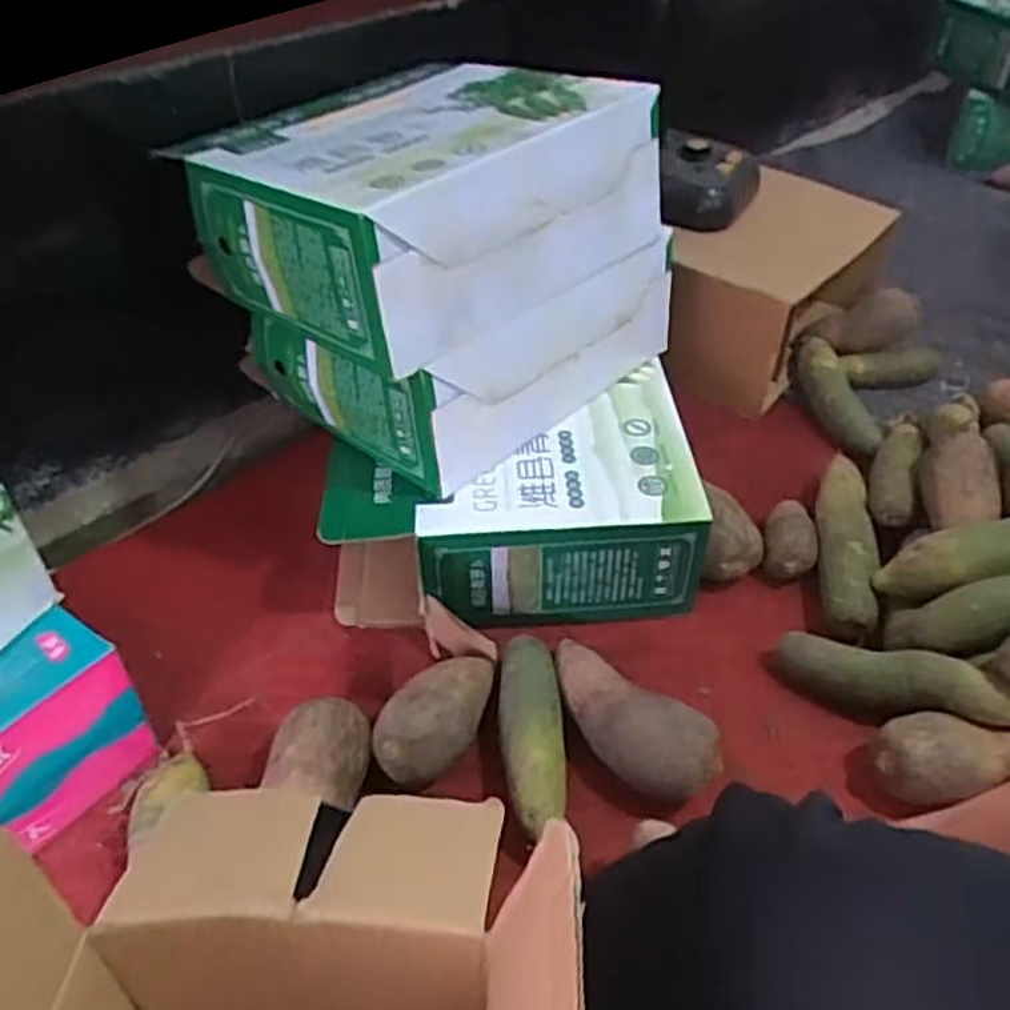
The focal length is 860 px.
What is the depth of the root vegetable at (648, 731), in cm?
73.3
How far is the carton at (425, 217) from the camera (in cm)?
81.6
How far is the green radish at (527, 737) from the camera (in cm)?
73.5
